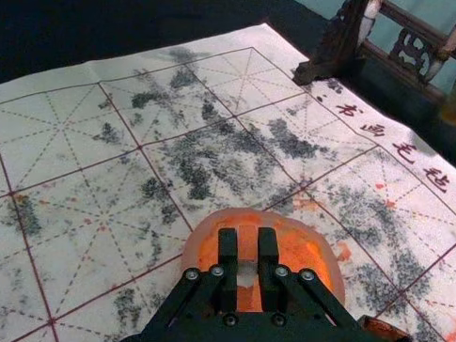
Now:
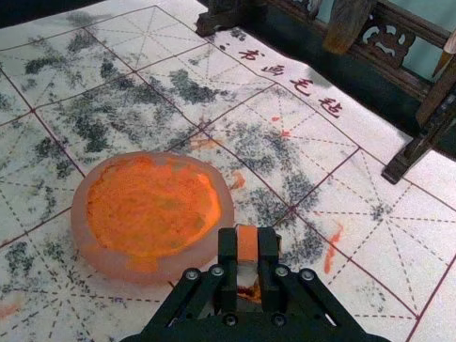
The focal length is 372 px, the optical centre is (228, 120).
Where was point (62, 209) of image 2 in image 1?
[167, 259]
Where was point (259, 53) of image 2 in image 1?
[357, 109]
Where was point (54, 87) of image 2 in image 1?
[158, 125]
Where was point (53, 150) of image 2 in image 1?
[158, 192]
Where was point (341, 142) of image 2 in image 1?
[451, 221]
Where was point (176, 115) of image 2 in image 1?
[276, 168]
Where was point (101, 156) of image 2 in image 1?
[204, 204]
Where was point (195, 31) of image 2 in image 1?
[291, 79]
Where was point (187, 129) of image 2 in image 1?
[288, 185]
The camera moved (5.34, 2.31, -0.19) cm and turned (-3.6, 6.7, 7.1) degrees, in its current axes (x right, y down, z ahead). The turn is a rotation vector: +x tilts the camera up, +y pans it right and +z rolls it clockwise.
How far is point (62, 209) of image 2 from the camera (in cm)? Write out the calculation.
In image 1: (167, 259)
Lens distortion: small
Without the rotation = (167, 259) rotated by (3.6, -6.7, -7.1) degrees = (140, 245)
Disparity in x = 140 - 62 = 78 px
Pixels from centre = 140 - 228 = -88 px
Depth = (focal length * move right - pixels from centre * move ahead) / disparity = (372 * 5.34 - (-88) * (-0.19)) / 78 = (1986.48 - 16.72) / 78 = 1969.76 / 78 = 25.3 cm
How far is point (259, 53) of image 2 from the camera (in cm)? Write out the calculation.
In image 1: (357, 109)
Lens distortion: small
Without the rotation = (357, 109) rotated by (3.6, -6.7, -7.1) degrees = (307, 73)
Disparity in x = 307 - 259 = 48 px
Pixels from centre = 307 - 228 = 79 px
Depth = (focal length * move right - pixels from centre * move ahead) / disparity = (372 * 5.34 - 79 * (-0.19)) / 48 = (1986.48 - (-15.01)) / 48 = 2001.49 / 48 = 41.7 cm
